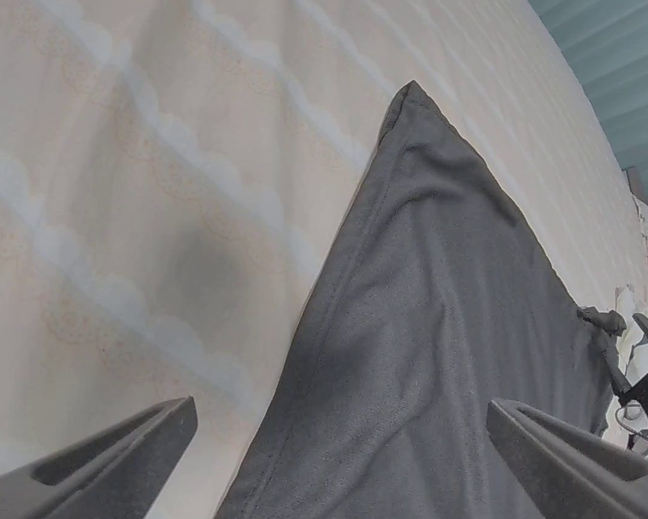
Query: What's the distance to the spot at pixel 396,404 from the camera position? Measure in cm.
Result: 17.2cm
Query: What depth would a depth sensor at the camera report for the spot at pixel 276,233? Measure in cm.
Result: 15.9cm
Query: Which one's further back, the spot at pixel 581,201 or the spot at pixel 617,257?
Result: the spot at pixel 617,257
